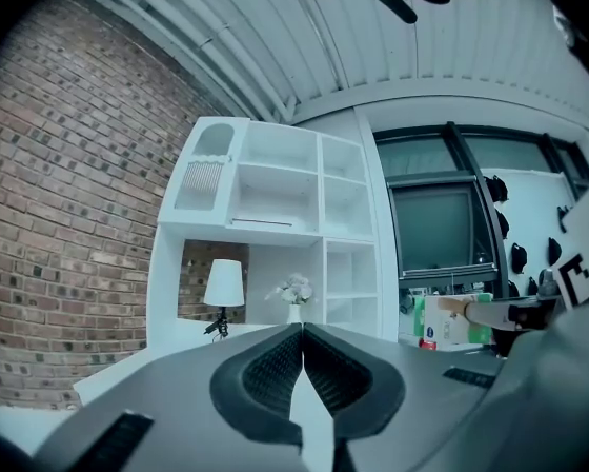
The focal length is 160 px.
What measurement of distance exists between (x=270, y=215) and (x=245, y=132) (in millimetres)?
472

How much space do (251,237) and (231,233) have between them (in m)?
0.097

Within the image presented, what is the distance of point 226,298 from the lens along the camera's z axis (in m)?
0.533

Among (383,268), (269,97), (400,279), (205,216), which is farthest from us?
(269,97)

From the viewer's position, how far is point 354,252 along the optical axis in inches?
34.40

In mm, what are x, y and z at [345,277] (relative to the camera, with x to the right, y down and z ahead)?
(300, 244, 892)

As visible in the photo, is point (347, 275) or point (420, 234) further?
point (420, 234)

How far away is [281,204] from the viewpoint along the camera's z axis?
36.89 inches

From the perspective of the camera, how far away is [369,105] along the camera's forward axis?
4.016 ft

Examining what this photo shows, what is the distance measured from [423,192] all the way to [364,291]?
3.605 feet

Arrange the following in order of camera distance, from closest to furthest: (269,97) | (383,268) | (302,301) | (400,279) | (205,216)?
(205,216), (302,301), (383,268), (400,279), (269,97)

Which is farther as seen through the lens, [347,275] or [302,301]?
[347,275]

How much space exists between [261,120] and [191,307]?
1.699 m

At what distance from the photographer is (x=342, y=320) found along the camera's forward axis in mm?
874

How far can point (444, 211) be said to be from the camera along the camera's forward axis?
104.8cm

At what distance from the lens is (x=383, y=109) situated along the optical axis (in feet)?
3.867

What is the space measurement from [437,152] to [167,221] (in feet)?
7.293

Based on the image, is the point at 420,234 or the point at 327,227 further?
the point at 420,234

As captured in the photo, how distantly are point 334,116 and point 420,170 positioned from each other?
3.283ft

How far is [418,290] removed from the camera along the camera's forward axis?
101.9 cm

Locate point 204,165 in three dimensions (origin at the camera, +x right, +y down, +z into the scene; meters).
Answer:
(-0.414, -0.325, 0.655)

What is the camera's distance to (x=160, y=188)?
758 millimetres

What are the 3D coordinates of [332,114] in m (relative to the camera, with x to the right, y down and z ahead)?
(0.386, -1.267, 1.412)
